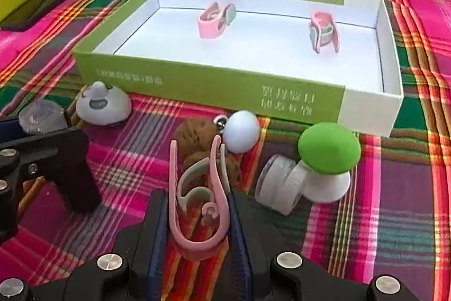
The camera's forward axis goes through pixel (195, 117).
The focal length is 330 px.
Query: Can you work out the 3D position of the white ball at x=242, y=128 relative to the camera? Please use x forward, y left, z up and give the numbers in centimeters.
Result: (18.4, -2.8, -0.6)
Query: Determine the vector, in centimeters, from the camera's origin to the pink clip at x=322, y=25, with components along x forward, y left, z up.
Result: (26.0, -11.1, 7.9)
